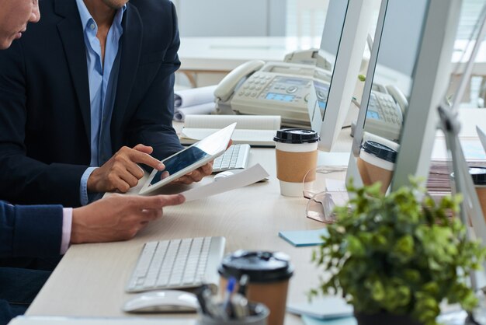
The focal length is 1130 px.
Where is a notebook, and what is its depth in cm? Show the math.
Location: (241, 133)
Edge pixels: (182, 128), (279, 128)
Apparent span = 279 - 182 = 97 px
Real span ~ 22.6 cm
Depth = focal length * real span / apparent span = 1130 * 22.6 / 97 = 263.3 cm
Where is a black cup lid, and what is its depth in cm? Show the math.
Location: (257, 266)
Edge pixels: (220, 265), (293, 267)
Apparent span = sqrt((293 - 220)**2 + (267 - 265)**2) = 73 px
Real span ~ 8.7 cm
Depth = focal length * real span / apparent span = 1130 * 8.7 / 73 = 134.7 cm
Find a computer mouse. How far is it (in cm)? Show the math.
Location: (162, 302)
Edge pixels: (123, 305), (196, 301)
Apparent span = sqrt((196 - 123)**2 + (305 - 301)**2) = 73 px
Real span ~ 9.6 cm
Depth = focal length * real span / apparent span = 1130 * 9.6 / 73 = 148.6 cm
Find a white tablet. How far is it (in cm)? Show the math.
Location: (189, 159)
Edge pixels: (139, 193), (235, 125)
Apparent span = sqrt((235 - 139)**2 + (193 - 125)**2) = 118 px
Real span ~ 21.2 cm
Depth = focal length * real span / apparent span = 1130 * 21.2 / 118 = 203.0 cm
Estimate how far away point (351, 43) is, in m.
2.13
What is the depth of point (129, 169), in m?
2.11
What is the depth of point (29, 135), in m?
2.46
